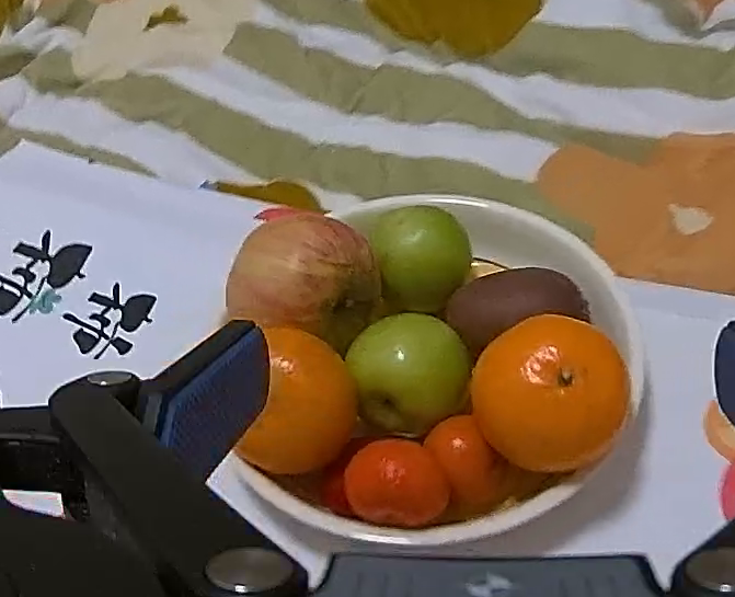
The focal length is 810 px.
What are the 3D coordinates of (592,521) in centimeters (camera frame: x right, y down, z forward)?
(9.2, 9.8, 33.2)

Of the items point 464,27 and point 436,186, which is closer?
point 436,186

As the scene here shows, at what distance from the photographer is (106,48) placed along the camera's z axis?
1005 millimetres

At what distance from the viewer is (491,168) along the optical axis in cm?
75.4

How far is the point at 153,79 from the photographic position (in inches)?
36.80

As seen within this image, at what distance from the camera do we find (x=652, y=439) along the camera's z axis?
1.165 feet

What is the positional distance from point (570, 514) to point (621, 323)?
0.091 m

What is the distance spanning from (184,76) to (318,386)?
0.707m

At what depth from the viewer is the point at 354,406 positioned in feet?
1.061

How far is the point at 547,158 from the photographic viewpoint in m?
0.758

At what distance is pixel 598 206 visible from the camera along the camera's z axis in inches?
27.78

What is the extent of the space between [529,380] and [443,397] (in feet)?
0.166

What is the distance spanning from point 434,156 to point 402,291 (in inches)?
16.49

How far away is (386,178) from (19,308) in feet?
1.378

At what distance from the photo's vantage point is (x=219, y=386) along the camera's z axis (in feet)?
0.389

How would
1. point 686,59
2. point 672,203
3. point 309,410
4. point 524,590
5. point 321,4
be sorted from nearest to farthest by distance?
point 524,590 < point 309,410 < point 672,203 < point 686,59 < point 321,4

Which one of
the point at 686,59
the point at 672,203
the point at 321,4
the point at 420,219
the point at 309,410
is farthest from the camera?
the point at 321,4

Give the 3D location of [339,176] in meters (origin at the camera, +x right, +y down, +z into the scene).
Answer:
(-0.029, -0.120, 0.807)

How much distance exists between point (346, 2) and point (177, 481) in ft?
3.297

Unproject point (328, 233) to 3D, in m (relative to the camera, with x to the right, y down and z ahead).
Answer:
(-0.017, -0.028, 0.357)

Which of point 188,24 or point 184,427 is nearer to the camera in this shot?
point 184,427

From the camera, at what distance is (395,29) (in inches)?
37.96

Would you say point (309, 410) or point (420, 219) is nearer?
point (309, 410)
